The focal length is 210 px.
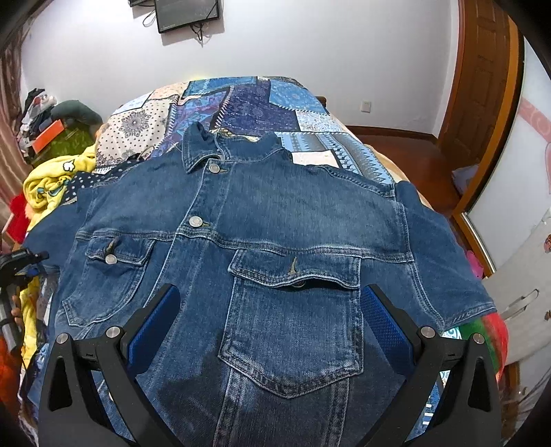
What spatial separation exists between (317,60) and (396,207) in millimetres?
1459

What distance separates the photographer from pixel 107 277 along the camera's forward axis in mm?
196

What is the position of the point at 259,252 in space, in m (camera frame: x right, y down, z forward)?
(-0.009, 0.027, 0.218)

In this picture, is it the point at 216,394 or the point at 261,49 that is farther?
the point at 261,49

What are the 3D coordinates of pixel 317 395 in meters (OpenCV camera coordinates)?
(0.034, 0.115, 0.107)

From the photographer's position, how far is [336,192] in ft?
0.906

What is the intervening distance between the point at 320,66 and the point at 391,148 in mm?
844

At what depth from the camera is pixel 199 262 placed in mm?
207

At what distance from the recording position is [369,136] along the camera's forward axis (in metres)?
1.536

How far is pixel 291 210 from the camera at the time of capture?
0.840ft

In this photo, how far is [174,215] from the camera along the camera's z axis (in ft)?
0.821

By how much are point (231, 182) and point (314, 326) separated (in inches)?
8.57

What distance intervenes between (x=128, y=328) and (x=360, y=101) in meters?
1.844

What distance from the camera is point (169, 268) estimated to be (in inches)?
8.02

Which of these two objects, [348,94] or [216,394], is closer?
[216,394]

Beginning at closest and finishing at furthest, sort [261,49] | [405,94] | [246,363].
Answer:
[246,363] → [261,49] → [405,94]

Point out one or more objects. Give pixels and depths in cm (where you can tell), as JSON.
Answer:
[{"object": "patchwork bed", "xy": [248, 102], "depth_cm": 51.6}, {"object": "wooden door", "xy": [482, 86]}, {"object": "blue denim jacket", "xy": [275, 213], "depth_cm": 25.3}, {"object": "screen", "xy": [187, 13]}]

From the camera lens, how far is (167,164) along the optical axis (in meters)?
0.316
